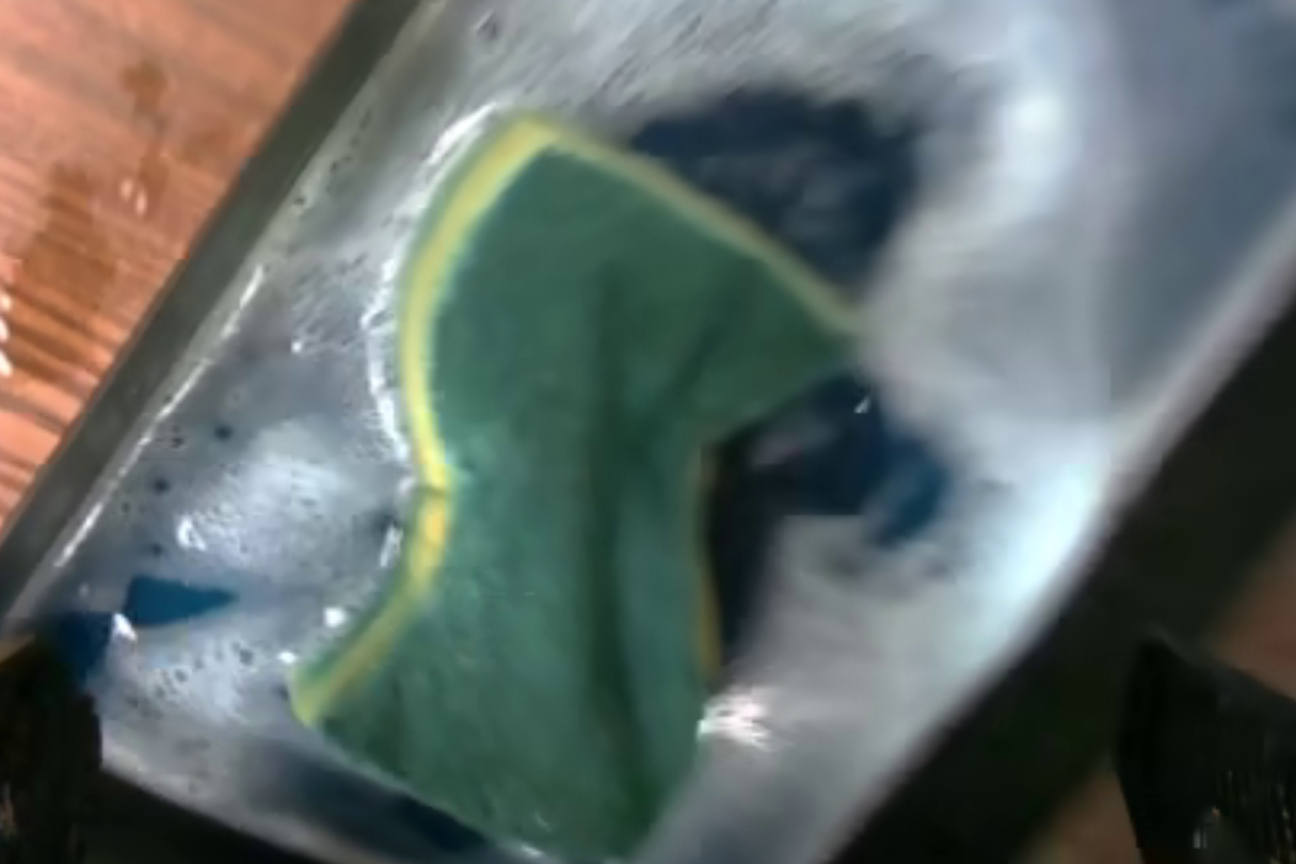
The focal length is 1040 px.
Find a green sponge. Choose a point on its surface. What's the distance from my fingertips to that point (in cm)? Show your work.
Where the fingertips would meet: pixel (591, 692), depth ≈ 9.5 cm
Green sponge: pixel (616, 324), depth ≈ 15.7 cm
Ahead = object depth − fingertip depth = 15.7 − 9.5 = 6.2 cm
Right of the fingertips ≈ 0.3 cm
Down from the fingertips ≈ -3.4 cm
Straight-line distance = √(ahead² + right² + down²) = √(6.2² + 0.3² + (-3.4)²) = 7.1 cm
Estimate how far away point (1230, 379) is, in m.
0.22
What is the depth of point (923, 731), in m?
0.23
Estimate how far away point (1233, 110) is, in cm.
20.4
